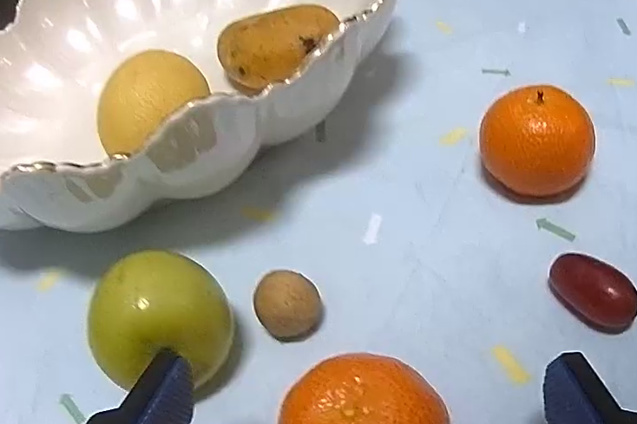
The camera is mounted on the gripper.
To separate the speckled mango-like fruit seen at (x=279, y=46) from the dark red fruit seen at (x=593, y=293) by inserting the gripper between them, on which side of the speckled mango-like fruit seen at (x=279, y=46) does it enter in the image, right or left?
right

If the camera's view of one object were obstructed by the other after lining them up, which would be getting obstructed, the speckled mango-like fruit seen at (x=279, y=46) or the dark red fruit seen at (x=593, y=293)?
the speckled mango-like fruit

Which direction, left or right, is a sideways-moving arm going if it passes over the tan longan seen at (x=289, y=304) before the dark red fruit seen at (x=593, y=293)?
right

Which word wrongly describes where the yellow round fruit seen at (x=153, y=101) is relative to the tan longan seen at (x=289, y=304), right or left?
right

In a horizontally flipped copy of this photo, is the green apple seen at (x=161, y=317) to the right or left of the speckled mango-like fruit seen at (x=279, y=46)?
right

